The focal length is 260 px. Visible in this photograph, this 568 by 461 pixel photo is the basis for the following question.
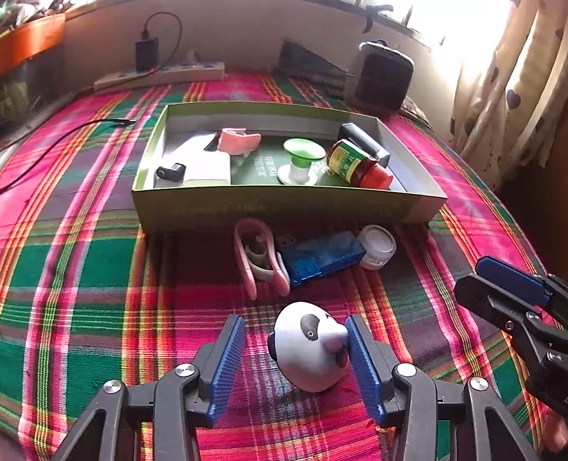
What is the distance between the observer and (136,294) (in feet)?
0.406

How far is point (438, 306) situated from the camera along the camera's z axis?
0.154 m

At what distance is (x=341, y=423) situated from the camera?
0.315 ft

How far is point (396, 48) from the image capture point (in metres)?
0.479

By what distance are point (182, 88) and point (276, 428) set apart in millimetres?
456

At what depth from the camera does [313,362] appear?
3.86 inches

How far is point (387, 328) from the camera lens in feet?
0.450

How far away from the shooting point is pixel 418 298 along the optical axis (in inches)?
6.17

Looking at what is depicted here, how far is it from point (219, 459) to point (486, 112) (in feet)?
2.381

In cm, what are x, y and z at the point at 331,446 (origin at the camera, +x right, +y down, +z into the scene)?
(2.1, 10.1, 8.7)

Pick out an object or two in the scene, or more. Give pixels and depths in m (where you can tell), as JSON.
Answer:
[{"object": "green box", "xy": [285, 205], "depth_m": 0.159}, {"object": "blue case", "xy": [320, 257], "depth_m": 0.147}, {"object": "green knob", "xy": [299, 159], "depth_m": 0.193}, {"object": "white round jar", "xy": [376, 247], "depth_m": 0.157}, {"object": "pink clip", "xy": [258, 261], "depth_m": 0.139}, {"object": "black cable", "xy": [50, 147]}]

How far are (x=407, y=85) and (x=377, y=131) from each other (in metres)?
0.206

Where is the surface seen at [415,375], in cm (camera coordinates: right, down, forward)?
(4.3, 4.7, 6.6)

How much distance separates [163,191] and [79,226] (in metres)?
0.087

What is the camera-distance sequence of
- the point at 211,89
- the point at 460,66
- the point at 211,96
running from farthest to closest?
the point at 460,66, the point at 211,89, the point at 211,96

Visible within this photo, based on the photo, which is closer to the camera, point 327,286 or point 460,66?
point 327,286

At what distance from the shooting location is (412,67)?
0.348 metres

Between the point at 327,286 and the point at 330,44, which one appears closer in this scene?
the point at 327,286
